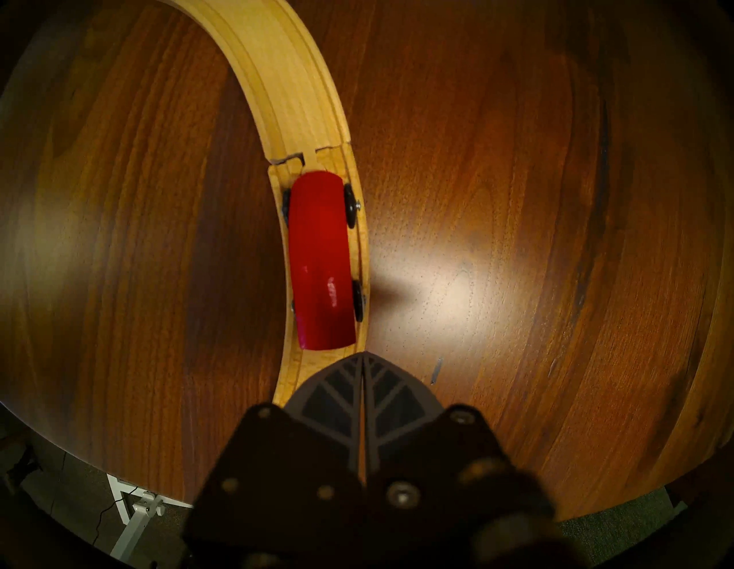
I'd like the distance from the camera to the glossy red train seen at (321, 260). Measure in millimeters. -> 110mm
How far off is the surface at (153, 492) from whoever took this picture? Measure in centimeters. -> 15.8cm
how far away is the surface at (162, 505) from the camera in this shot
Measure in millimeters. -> 984mm
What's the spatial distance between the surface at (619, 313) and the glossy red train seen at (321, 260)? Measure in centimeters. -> 19.5cm
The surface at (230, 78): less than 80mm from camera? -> No
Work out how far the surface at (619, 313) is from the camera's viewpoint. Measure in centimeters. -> 15.9cm
